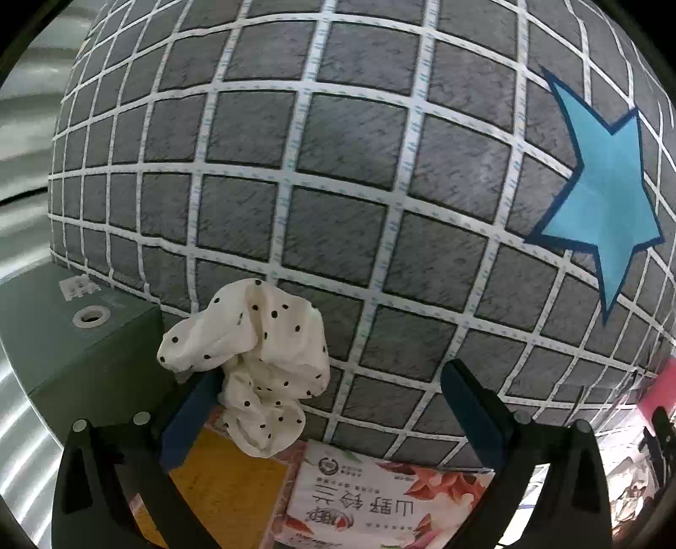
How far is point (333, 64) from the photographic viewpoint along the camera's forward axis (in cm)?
8.6
